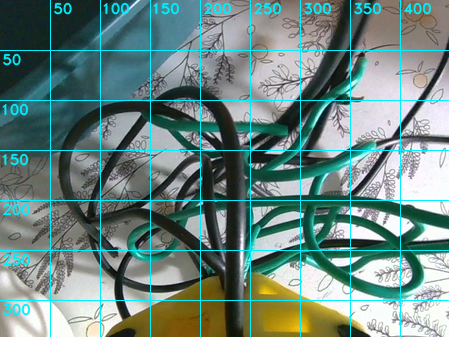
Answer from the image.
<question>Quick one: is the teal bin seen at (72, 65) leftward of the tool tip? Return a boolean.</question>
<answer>True</answer>
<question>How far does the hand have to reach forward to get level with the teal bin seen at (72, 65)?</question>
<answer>Roughly 2.8 cm.</answer>
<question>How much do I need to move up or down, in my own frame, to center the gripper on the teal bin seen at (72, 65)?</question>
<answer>6.4 cm up.</answer>
